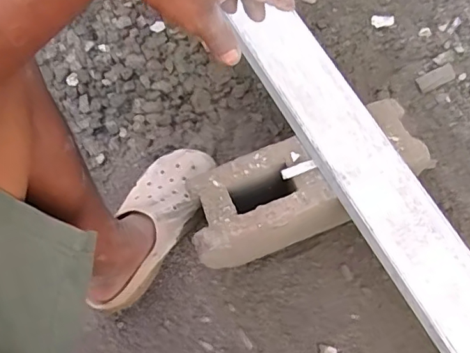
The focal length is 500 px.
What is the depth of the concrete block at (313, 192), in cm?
68.6
